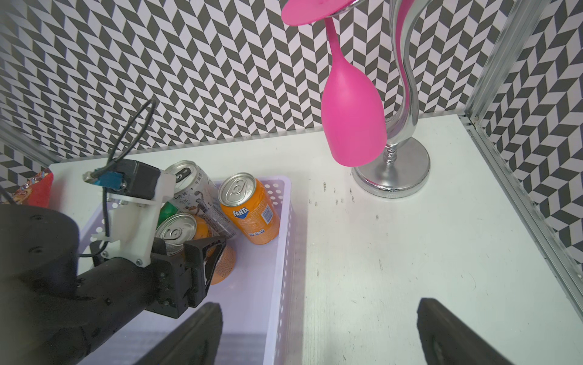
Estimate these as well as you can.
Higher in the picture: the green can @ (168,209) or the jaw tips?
the green can @ (168,209)
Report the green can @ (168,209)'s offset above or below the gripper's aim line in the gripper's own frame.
0.061 meters down
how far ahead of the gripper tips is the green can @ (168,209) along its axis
0.180 meters
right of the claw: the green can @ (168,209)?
no
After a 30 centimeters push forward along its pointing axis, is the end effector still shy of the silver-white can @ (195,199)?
no
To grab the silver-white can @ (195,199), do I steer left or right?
left
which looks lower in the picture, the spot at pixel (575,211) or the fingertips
the fingertips
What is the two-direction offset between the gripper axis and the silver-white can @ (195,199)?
0.154 meters to the left, 0.045 meters down
